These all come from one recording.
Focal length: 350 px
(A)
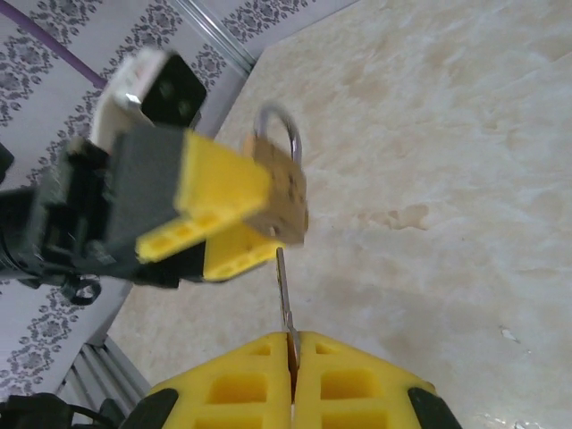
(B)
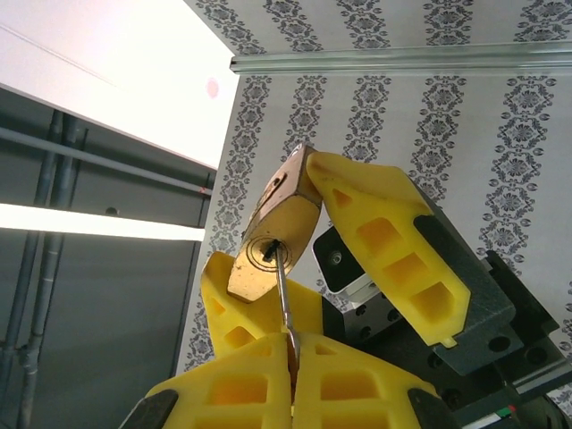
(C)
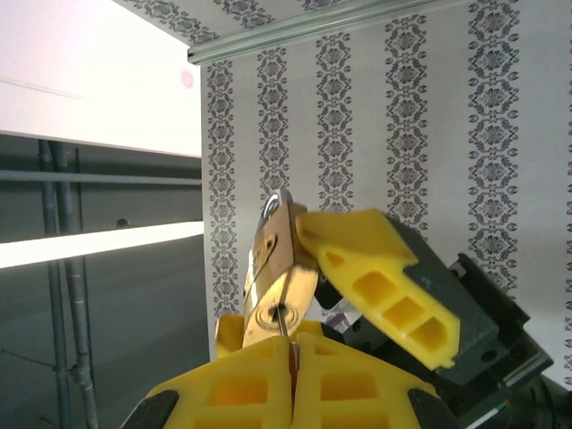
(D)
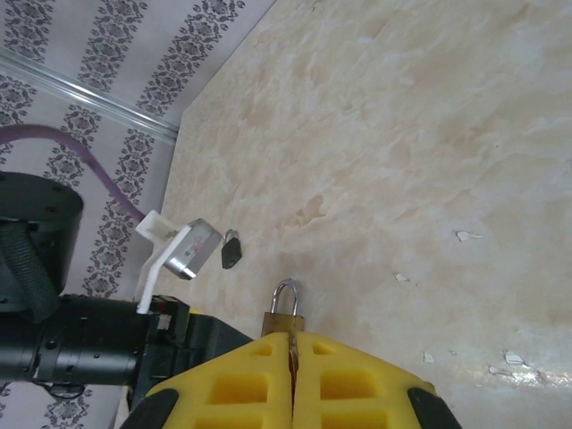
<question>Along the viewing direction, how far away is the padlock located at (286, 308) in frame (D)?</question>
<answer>The camera is 13.2 inches from the padlock located at (286, 308) in frame (D).</answer>
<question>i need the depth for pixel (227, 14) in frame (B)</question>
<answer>26.5 inches.</answer>
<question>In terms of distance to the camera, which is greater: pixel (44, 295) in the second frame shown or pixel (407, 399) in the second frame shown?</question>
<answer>Pixel (44, 295) in the second frame shown is more distant.</answer>
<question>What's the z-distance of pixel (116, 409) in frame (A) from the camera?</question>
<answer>It's about 19.3 inches away.</answer>
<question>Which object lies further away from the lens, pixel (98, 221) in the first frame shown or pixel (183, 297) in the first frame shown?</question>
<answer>Pixel (183, 297) in the first frame shown is the farther one.</answer>
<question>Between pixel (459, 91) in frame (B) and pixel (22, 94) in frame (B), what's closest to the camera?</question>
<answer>I'd say pixel (459, 91) in frame (B).</answer>
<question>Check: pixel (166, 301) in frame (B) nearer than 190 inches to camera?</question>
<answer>yes</answer>
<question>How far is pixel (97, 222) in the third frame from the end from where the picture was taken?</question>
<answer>Roughly 66.9 inches from the viewpoint.</answer>
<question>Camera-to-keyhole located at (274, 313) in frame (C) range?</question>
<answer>Approximately 4.7 inches.</answer>
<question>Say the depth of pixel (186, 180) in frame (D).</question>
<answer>Its depth is about 27.8 inches.</answer>
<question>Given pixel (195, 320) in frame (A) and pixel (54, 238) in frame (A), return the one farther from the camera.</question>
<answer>Pixel (195, 320) in frame (A) lies farther out.</answer>
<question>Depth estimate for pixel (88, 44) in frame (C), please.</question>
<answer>67.0 inches from the camera.</answer>
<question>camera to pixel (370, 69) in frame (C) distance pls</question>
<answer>I'd estimate 25.5 inches.</answer>
